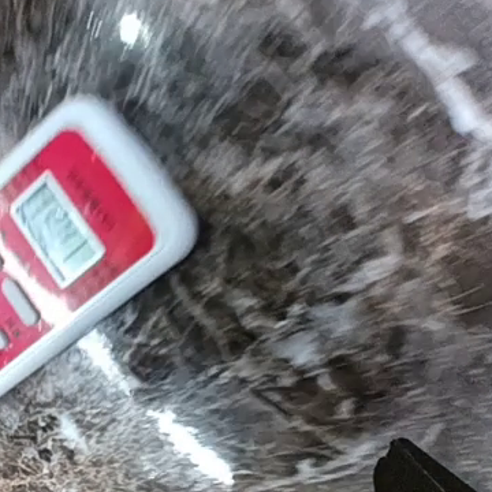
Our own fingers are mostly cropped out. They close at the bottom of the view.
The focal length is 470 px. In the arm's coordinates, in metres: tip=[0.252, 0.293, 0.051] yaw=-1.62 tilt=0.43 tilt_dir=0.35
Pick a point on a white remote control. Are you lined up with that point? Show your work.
White remote control: pixel (77, 220)
Where the gripper would land: (208, 401)
Offset right in the picture ≈ -0.033 m
Offset up in the picture ≈ 0.053 m
Picture right, in the arm's axes = (cos(yaw), sin(yaw)) = (cos(-1.62), sin(-1.62)) = (-0.049, -0.999)
Picture up, in the arm's axes = (-sin(yaw), cos(yaw)) = (0.999, -0.049)
Move = offset right × picture right + offset up × picture up = -0.033 × (-0.049, -0.999) + 0.053 × (0.999, -0.049) = (0.055, 0.030) m
New position = tip + move = (0.252, 0.293) + (0.055, 0.030) = (0.307, 0.323) m
Length of the move = √(0.055² + 0.030²) = 0.063 m
Lined up (within 0.02 m)? 0.063 ≥ 0.02, so no
